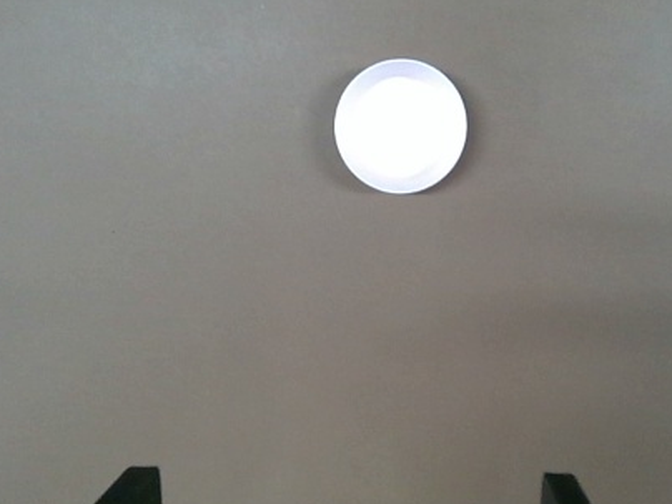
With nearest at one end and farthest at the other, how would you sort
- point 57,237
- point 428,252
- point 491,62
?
point 491,62
point 428,252
point 57,237

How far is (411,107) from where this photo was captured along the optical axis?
61.7 centimetres

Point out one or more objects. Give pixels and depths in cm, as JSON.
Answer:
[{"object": "pink bowl", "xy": [401, 127], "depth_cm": 62.2}]

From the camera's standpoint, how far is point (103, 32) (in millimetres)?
644

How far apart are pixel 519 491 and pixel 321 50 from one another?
511 millimetres

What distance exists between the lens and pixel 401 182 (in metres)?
0.623

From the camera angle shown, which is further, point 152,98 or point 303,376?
point 303,376

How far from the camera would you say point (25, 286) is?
0.709 meters

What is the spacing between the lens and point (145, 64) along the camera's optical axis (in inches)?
25.42

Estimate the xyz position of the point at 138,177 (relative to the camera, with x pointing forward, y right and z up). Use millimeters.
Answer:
(670, -197, 75)

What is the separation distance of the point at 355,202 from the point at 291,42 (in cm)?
16.4

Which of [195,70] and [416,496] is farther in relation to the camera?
[416,496]

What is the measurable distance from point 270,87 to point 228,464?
41.1cm

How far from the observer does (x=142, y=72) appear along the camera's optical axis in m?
0.648

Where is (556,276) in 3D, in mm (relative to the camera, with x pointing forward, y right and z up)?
(640, 225, -25)

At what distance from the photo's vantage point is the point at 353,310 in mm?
673

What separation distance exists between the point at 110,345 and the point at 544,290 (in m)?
0.463

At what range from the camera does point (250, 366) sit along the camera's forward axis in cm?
69.8
